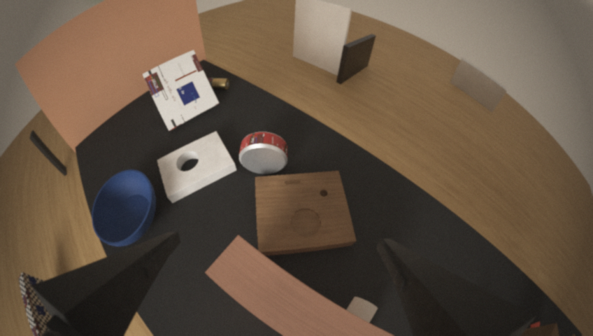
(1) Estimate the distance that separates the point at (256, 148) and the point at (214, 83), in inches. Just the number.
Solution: 12.6
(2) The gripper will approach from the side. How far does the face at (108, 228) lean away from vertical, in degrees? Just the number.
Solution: 41
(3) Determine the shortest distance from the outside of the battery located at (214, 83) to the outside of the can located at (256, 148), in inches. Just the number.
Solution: 9.8
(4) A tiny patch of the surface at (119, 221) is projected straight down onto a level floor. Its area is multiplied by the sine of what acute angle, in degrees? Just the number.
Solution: 90
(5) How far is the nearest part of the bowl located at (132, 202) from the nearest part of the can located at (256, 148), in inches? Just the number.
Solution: 6.6
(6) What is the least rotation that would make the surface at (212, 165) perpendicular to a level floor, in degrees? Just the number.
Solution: 90
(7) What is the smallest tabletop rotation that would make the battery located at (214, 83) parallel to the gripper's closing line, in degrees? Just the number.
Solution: 8
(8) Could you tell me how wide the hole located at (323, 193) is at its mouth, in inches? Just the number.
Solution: 0.5
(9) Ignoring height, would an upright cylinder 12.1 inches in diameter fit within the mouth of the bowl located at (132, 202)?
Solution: Nope
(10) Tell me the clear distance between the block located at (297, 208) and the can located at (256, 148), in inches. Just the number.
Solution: 0.6
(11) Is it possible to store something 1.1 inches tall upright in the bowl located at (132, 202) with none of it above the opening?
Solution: Yep
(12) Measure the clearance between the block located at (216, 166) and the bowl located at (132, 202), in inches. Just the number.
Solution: 0.9
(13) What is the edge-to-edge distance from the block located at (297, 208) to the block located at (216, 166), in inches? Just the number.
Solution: 2.1
